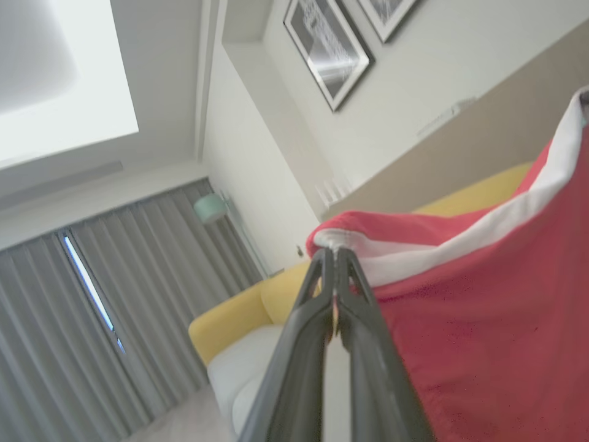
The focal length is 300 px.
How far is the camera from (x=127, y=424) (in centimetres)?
278.9

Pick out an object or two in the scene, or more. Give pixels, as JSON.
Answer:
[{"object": "garment", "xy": [492, 318]}]

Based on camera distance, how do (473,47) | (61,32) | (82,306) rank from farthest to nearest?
(82,306) → (61,32) → (473,47)

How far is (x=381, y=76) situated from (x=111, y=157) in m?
2.631

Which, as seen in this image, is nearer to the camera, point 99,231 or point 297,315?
point 297,315

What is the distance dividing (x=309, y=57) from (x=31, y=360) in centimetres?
335.5

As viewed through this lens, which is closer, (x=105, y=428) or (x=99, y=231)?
(x=105, y=428)

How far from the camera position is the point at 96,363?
113.47 inches

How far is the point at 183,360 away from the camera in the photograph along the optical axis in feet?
10.149

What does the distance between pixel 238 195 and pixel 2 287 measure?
2234 millimetres

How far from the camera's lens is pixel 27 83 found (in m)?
1.981

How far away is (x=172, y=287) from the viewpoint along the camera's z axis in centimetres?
327.4

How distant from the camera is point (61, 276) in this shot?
9.879 ft

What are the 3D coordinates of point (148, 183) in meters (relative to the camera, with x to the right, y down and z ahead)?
(-1.561, -0.405, 3.468)

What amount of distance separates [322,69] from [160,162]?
7.937 ft

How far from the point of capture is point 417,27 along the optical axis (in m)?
1.167

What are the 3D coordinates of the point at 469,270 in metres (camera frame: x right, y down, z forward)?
(0.081, 0.023, 0.130)

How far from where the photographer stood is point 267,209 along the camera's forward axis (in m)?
2.498
